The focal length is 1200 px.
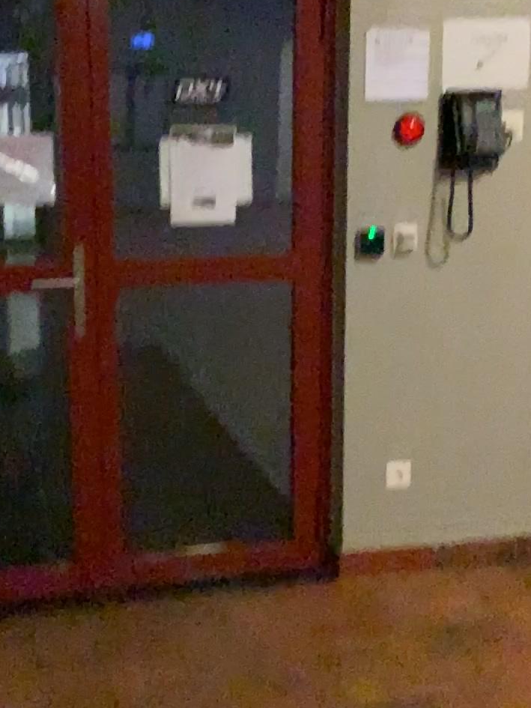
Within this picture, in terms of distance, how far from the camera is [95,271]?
3.71 m

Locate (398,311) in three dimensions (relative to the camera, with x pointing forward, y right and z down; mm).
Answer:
(3898, 434, -140)

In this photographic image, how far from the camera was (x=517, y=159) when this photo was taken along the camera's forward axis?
12.8 feet

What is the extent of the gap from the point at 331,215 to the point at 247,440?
1.51 m

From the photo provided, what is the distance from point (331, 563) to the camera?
406 cm

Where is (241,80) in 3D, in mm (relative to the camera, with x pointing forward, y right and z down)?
(4659, -93, -1068)

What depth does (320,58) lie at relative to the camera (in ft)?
12.0

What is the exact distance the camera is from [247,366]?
196 inches

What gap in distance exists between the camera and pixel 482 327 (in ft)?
13.1

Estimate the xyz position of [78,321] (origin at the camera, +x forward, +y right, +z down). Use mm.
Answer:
(3761, -588, -100)

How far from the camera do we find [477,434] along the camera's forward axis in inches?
161

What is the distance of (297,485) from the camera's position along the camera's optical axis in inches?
155

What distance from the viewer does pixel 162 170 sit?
149 inches

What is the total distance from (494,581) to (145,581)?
1.17 m
